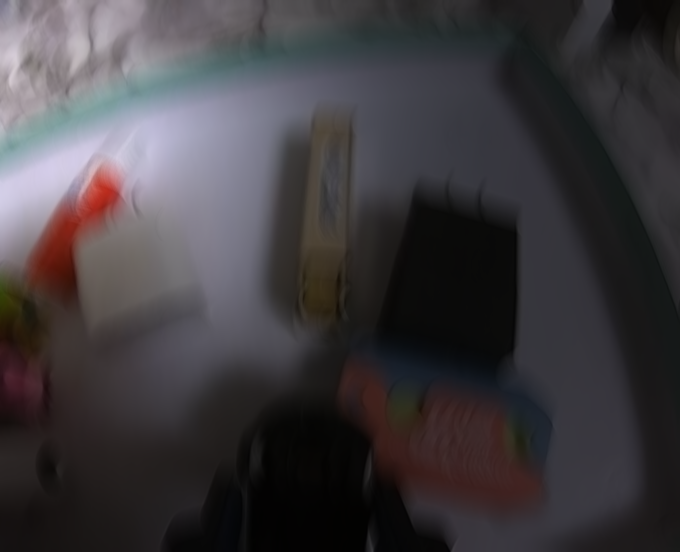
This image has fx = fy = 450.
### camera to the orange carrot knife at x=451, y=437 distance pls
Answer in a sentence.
The orange carrot knife at x=451, y=437 lies at roughly 0.118 m from the camera.

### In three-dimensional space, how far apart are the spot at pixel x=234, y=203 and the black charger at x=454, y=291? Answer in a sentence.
Measured in 3D, the distance from the spot at pixel x=234, y=203 to the black charger at x=454, y=291 is 0.093 m.

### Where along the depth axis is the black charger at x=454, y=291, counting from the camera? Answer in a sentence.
The camera is separated from the black charger at x=454, y=291 by 0.129 m.

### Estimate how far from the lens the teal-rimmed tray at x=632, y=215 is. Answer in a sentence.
The teal-rimmed tray at x=632, y=215 is at a depth of 0.149 m.

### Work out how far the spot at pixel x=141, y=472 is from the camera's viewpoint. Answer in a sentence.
From where the picture was taken, the spot at pixel x=141, y=472 is about 0.133 m away.

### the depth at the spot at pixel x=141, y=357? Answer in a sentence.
In this image, the depth of the spot at pixel x=141, y=357 is roughly 0.149 m.

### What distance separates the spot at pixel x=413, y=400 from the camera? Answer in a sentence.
From the viewpoint of this photo, the spot at pixel x=413, y=400 is 0.124 m away.

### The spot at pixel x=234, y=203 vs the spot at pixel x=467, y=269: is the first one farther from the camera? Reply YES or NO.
YES

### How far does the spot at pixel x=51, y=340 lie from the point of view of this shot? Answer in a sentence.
The camera is separated from the spot at pixel x=51, y=340 by 0.152 m.

